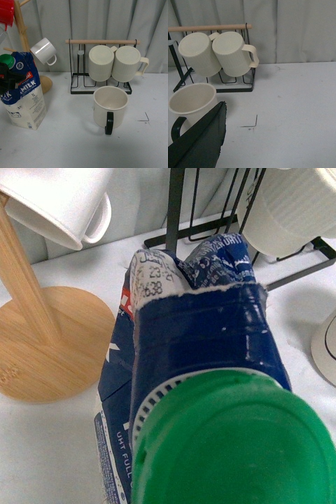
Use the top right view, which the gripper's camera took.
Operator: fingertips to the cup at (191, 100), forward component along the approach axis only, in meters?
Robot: Looks like 0.236 meters.
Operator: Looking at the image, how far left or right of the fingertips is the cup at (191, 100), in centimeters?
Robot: About 20.8 centimeters to the left, I think.
